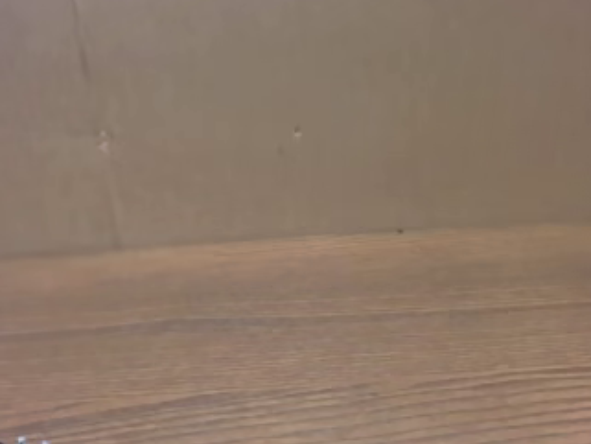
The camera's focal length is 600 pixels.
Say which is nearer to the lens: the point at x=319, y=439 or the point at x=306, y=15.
the point at x=319, y=439

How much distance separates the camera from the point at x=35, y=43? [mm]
569 millimetres

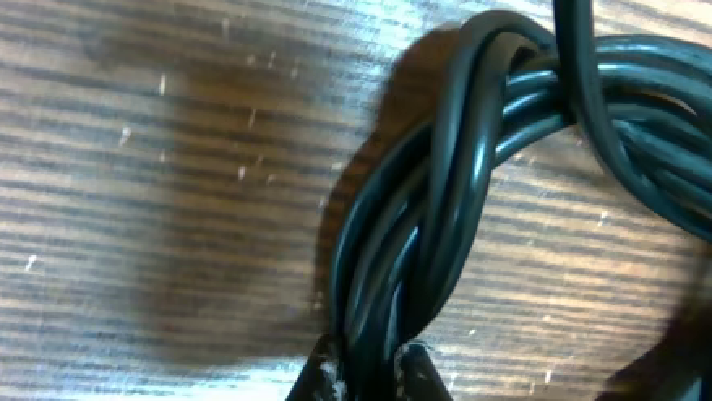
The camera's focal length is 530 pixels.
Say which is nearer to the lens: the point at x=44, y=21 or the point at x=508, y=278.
the point at x=44, y=21

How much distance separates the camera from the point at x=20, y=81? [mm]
87 millimetres

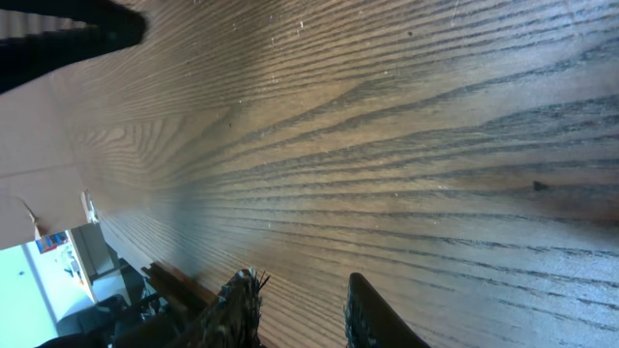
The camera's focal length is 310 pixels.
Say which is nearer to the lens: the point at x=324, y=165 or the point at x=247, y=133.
the point at x=324, y=165

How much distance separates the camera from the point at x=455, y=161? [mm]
112 millimetres

